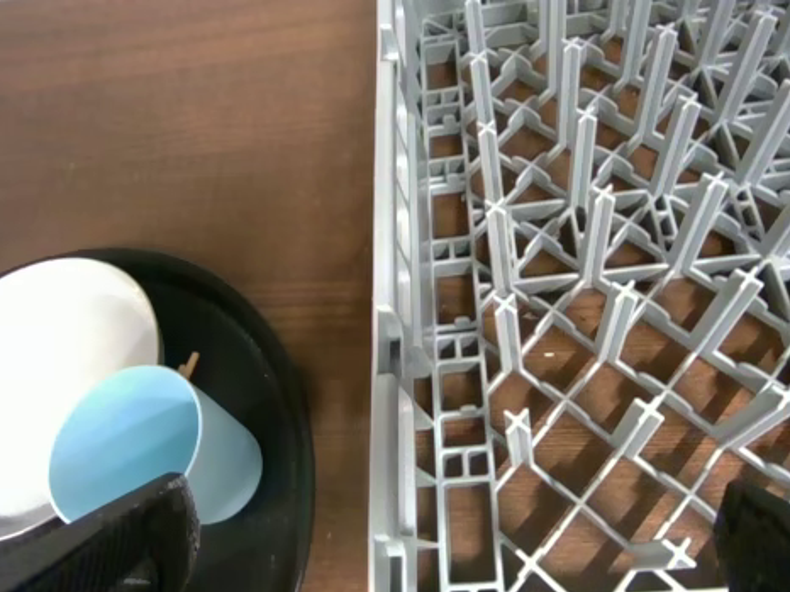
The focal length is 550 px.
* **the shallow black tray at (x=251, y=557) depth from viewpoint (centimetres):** 31
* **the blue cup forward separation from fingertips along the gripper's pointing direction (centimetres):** 17
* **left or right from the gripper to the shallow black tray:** left
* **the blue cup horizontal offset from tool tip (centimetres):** left: 17
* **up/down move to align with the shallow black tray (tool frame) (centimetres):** down: 18
